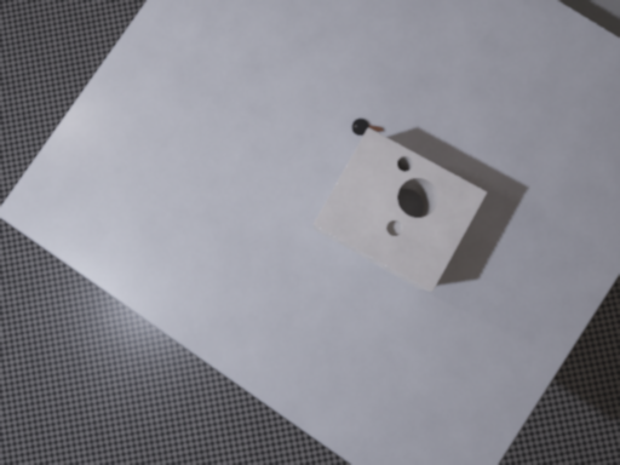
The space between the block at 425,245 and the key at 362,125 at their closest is 1 centimeter.
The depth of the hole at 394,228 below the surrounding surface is 1 centimeter.
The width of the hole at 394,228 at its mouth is 2 centimeters.
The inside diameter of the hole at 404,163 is 2 centimeters.
